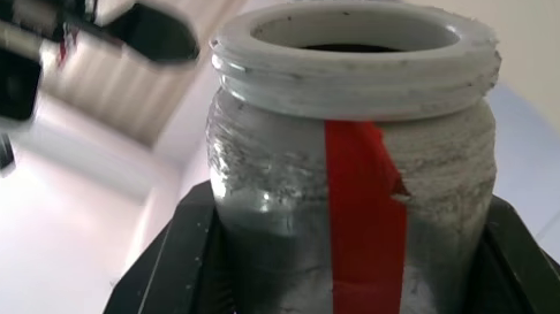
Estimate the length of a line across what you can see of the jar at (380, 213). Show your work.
Physical span ~ 4.0 cm
Endpoints: (219, 213), (485, 213)
Span in the image = 485 - 219 = 266 px
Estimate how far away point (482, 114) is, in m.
0.065
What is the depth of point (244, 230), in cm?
6.8
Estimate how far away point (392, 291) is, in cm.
6.5
